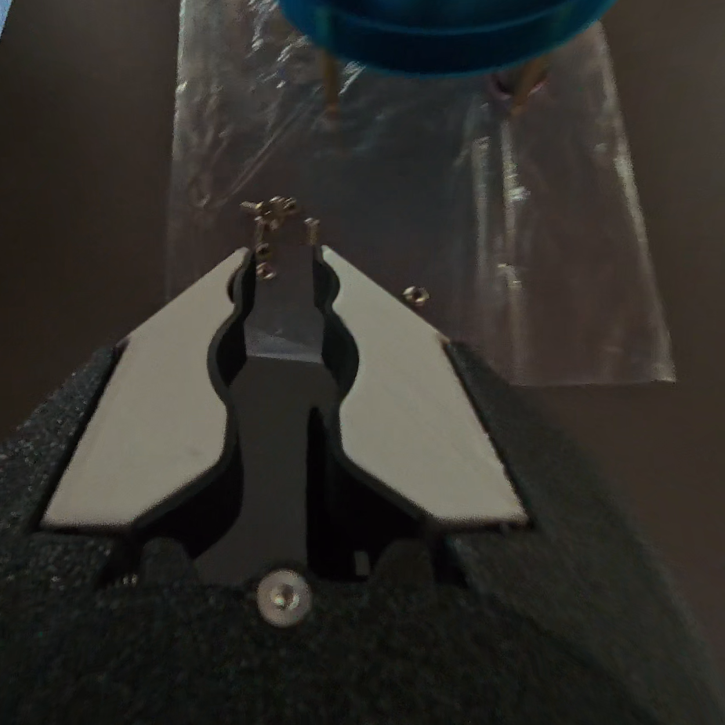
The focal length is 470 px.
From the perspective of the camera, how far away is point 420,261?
17.4cm

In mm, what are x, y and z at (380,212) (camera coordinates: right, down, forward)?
(6, -59, 177)

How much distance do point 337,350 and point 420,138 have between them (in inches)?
4.73

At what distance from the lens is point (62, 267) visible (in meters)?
0.173

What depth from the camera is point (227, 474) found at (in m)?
0.071

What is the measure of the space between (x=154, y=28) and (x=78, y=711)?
0.819 feet

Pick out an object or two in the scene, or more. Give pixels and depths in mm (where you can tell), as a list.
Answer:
- clear plastic sheet [426,225]
- loose nut [417,290]: 172 mm

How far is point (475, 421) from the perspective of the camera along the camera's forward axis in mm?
83

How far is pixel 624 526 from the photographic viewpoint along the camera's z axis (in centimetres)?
7.2

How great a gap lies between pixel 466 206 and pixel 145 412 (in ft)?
0.470

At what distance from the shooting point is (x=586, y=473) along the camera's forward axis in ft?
0.256

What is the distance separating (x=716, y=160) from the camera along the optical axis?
0.593 feet

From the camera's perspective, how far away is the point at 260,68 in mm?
186

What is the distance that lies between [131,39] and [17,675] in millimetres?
244

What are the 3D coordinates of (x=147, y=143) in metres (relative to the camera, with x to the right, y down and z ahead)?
(-0.094, -0.096, 0.181)
